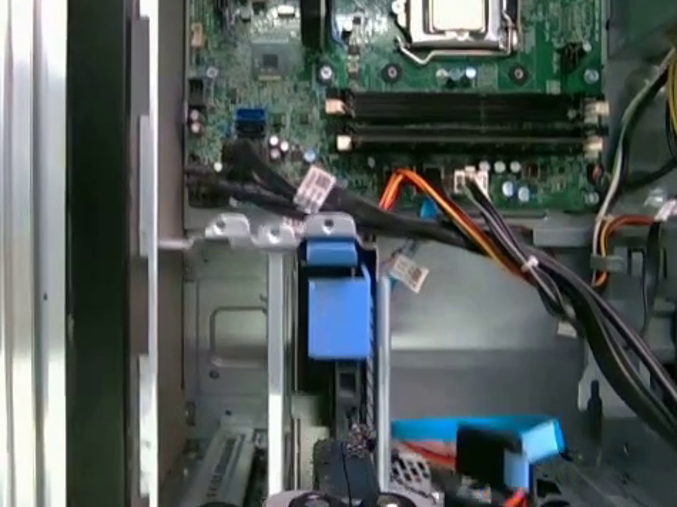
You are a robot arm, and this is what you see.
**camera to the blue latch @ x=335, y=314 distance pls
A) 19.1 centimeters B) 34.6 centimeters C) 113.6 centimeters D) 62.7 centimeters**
A) 19.1 centimeters

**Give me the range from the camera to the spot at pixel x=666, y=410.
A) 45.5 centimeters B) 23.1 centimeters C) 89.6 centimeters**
B) 23.1 centimeters

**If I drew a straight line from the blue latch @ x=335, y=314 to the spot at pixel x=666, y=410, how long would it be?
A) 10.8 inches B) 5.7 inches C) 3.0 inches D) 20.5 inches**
B) 5.7 inches

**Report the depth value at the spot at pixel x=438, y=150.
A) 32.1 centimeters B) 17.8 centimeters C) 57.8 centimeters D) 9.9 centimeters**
A) 32.1 centimeters

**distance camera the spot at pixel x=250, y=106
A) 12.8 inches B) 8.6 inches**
A) 12.8 inches

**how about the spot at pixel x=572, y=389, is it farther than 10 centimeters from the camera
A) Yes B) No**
A) Yes

